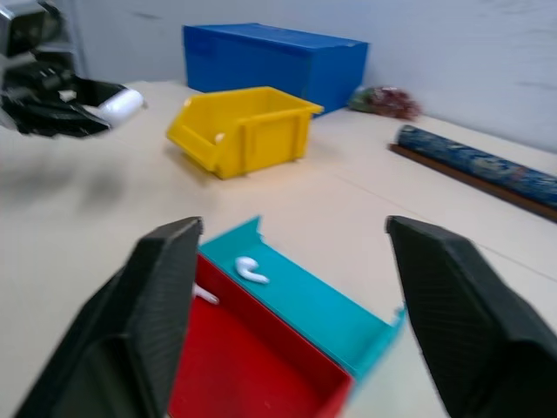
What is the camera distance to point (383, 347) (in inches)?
8.89

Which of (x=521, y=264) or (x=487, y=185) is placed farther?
(x=487, y=185)

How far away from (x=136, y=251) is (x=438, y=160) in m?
0.56

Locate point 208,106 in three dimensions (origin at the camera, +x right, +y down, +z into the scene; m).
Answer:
(-0.096, -0.150, 0.506)

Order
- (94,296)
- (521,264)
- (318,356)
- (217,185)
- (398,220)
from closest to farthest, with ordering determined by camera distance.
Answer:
(94,296) < (398,220) < (318,356) < (521,264) < (217,185)

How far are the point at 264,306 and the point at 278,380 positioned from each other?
48 mm

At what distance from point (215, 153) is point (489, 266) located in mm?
378

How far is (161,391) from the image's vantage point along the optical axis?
0.07m

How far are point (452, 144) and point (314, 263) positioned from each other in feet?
1.12

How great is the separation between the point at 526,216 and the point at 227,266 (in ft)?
1.30

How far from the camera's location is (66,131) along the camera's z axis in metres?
0.29

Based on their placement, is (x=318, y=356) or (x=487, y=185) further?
(x=487, y=185)

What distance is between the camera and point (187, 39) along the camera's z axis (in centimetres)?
79.3

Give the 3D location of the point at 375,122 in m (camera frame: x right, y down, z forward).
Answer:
(0.218, -0.183, 0.730)

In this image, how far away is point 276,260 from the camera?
325 millimetres

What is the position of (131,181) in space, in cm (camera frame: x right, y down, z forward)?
(-17.7, -3.4, 42.9)

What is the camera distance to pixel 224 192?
1.404 ft

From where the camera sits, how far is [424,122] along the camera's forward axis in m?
0.75

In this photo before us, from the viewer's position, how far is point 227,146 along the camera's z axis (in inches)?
16.57

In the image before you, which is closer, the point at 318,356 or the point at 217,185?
the point at 318,356

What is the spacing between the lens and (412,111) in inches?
29.04

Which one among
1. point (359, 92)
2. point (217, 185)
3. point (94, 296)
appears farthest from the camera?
point (359, 92)

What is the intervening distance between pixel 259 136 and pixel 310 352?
29.6 cm
